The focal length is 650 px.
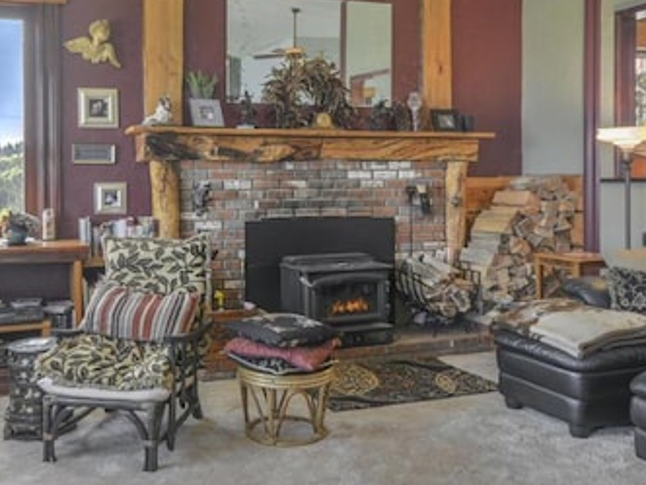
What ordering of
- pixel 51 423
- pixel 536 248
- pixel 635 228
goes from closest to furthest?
pixel 635 228
pixel 51 423
pixel 536 248

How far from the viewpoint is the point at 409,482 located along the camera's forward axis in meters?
2.59

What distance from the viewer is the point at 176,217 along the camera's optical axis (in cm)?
403

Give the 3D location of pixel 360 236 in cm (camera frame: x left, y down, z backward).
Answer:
(-25, -5, -465)

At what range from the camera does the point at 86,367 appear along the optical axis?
2.64 meters

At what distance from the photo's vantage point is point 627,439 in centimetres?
314

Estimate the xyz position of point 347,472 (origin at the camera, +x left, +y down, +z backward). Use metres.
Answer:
(-0.08, 0.88, -2.64)

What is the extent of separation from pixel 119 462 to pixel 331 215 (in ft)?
7.81

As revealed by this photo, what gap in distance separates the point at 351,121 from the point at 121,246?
2.03m

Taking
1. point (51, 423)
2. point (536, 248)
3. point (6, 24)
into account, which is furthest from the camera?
point (536, 248)

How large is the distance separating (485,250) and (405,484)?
2442 millimetres

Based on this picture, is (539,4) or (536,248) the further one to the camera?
(536,248)

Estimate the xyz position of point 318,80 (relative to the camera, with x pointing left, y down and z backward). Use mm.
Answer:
(40, -1085, -4346)

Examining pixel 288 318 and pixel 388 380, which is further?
pixel 388 380

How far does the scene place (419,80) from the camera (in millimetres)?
4808

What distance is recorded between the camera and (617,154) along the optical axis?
3.10ft

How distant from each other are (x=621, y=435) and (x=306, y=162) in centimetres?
234

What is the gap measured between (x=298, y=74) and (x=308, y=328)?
6.74 ft

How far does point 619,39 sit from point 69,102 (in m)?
3.48

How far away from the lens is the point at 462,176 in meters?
4.84

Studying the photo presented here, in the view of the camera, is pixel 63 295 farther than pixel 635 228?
Yes

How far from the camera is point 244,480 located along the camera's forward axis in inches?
99.4

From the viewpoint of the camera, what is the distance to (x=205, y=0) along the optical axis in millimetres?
4113
